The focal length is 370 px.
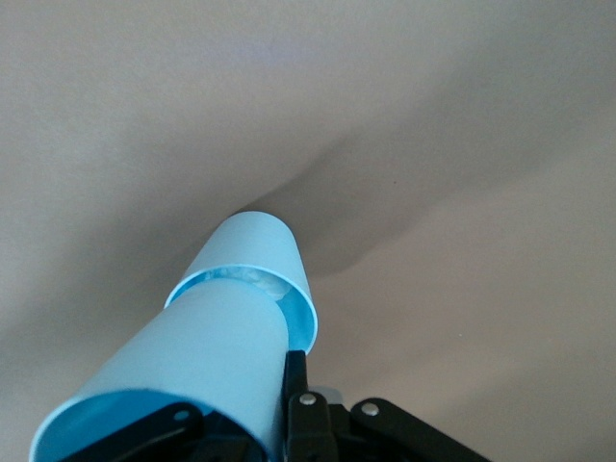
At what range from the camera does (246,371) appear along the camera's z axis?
0.378ft

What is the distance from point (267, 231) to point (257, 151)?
5.6 centimetres

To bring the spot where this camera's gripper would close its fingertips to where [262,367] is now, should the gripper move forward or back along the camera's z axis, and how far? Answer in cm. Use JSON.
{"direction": "back", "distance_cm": 4.1}

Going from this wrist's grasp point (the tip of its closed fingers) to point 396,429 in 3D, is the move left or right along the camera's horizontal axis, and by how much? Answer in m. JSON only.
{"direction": "right", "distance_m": 0.034}

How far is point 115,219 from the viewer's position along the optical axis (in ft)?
0.837

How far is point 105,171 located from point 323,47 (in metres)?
0.158

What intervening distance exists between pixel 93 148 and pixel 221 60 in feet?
0.324

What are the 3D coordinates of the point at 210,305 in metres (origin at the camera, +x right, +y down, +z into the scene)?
(-0.038, 0.027, 0.140)

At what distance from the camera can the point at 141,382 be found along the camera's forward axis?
0.099m

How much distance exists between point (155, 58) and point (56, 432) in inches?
7.41

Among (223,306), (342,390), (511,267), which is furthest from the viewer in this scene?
(342,390)

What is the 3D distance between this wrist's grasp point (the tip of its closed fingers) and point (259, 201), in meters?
0.123

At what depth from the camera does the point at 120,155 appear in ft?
0.770

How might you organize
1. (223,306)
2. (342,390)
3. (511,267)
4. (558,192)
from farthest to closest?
(342,390) → (511,267) → (558,192) → (223,306)

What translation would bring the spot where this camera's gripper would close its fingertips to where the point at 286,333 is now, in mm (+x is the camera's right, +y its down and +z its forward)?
(0, -15, 2)

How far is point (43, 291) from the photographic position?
11.04 inches

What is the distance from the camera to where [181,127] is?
0.751 ft

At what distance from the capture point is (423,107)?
228 mm

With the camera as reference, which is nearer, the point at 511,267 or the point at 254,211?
the point at 254,211

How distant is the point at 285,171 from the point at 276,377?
14.8 centimetres

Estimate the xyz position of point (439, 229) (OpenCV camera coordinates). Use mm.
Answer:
(93, -2, 269)

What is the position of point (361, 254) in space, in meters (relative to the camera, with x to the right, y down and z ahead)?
(0.038, 0.016, 0.276)

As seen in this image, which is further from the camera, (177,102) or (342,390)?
(342,390)

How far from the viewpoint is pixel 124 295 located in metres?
0.285

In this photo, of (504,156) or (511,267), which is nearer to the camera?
(504,156)

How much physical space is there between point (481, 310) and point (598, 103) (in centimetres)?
16.8

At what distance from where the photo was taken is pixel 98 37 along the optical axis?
8.04 inches
